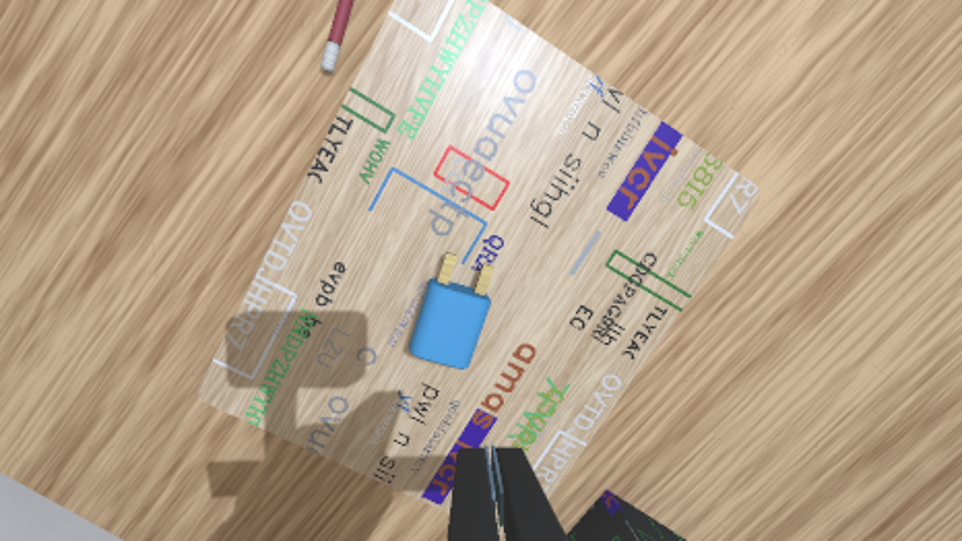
three-part end effector move to the surface at column 956, row 44	right 11.1 inches; up 5.6 inches; forward 7.0 inches
three-part end effector move to the surface at column 595, row 114	right 2.9 inches; up 4.0 inches; forward 6.4 inches
fingertip-to-plug lateral offset	left 0.3 inches
